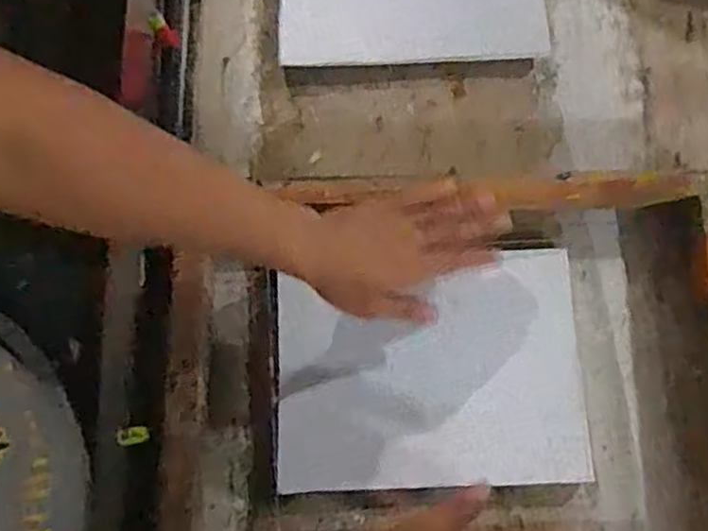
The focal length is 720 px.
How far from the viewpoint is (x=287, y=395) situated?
65.4 centimetres

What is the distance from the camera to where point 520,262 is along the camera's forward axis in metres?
0.656

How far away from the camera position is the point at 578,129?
0.697m

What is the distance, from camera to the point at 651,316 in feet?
2.126

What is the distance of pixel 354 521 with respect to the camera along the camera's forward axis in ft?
2.085

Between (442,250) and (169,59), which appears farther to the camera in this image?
(169,59)

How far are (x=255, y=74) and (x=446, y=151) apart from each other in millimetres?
206

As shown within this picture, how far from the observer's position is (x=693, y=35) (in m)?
0.712

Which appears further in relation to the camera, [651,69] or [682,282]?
[651,69]

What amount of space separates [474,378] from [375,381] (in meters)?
0.090

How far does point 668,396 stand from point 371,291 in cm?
28.4

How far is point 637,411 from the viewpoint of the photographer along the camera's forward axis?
0.637 m

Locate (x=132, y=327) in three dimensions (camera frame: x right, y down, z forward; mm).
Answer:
(-195, 54, 672)

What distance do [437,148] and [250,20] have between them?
0.230 m

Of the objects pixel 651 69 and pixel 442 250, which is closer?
pixel 442 250

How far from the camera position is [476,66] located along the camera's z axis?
70.7cm

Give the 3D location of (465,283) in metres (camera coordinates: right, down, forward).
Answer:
(0.105, 0.016, 0.659)

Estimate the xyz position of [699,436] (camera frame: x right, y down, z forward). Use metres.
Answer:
(0.304, 0.150, 0.611)

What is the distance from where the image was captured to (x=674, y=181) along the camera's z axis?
0.632 metres

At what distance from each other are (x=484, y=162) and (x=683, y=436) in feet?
1.027

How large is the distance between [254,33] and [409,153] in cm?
19.9
